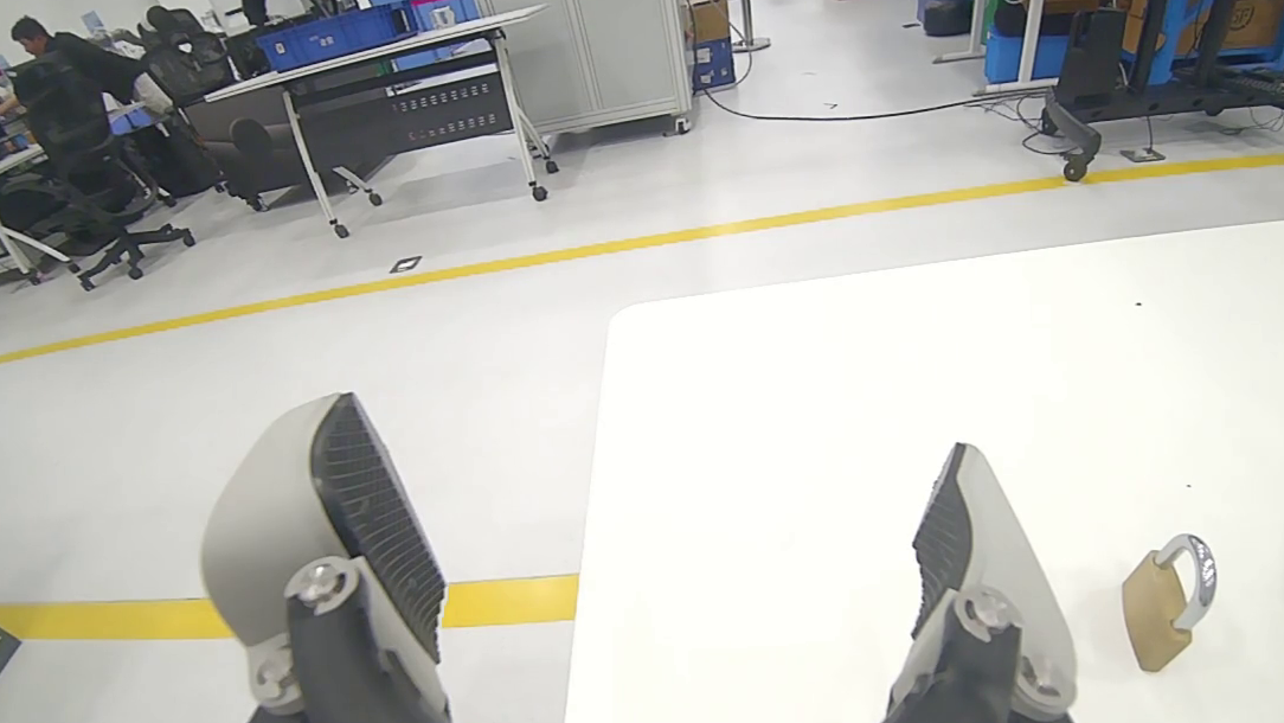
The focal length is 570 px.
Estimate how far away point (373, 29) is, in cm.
228.2
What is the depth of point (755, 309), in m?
0.480
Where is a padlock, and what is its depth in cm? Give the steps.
Position in the image: (1163, 602)
Edges: (1133, 572), (1196, 625)
Span in pixels = √((1196 - 1133)² + (625 - 572)²) = 82 px
Real span ≈ 3.5 cm
Distance from the camera = focal length · real span / span in pixels = 570 · 3.5 / 82 = 24.3 cm
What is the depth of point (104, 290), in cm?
305.2
